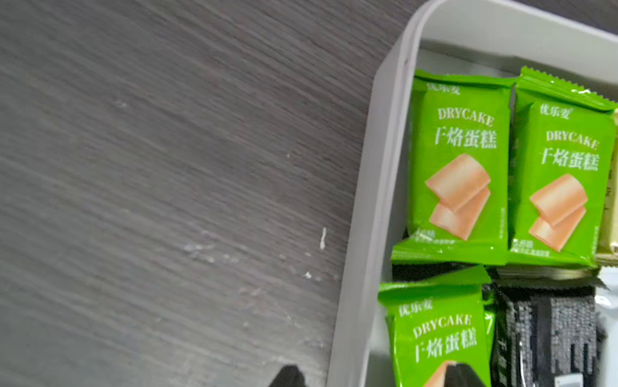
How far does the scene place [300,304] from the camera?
0.16m

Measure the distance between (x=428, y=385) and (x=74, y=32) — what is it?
0.664 feet

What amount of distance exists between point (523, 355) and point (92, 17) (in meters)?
0.23

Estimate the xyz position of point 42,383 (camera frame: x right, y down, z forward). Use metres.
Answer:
(-0.109, 0.075, 0.159)

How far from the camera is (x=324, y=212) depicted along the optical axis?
0.534 feet

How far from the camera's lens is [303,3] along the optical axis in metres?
0.16

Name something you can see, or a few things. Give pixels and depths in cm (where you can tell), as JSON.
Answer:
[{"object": "storage box", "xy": [366, 198]}, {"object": "cookies", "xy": [556, 178], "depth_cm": 13.3}, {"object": "green packet", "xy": [426, 337], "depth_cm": 13.2}, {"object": "table", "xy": [90, 168], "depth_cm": 15.9}]

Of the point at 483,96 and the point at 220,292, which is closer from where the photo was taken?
the point at 483,96

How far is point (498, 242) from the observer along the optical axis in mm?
131

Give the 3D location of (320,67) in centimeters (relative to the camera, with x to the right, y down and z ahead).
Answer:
(0.7, -5.7, 16.2)

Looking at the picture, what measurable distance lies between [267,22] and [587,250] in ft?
0.58

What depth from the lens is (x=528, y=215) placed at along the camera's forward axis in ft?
0.44

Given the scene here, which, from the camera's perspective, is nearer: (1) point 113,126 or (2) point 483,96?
(2) point 483,96

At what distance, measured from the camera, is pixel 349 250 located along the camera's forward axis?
155mm

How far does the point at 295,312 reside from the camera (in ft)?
0.54

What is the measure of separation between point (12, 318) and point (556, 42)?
245 millimetres

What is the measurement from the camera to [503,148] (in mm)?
132
